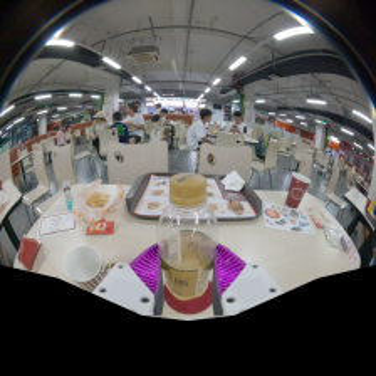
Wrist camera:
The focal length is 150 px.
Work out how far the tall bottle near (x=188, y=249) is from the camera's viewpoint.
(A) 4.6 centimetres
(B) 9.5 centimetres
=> (B)
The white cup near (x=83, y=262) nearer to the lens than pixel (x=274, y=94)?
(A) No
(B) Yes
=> (B)
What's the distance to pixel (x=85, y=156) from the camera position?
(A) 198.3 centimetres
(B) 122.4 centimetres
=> (A)
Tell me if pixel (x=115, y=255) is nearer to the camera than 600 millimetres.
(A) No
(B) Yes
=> (B)
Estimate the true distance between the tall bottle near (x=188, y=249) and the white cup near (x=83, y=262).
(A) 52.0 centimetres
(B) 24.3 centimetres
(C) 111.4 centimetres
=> (B)
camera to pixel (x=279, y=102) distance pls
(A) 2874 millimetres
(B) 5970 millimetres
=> (B)
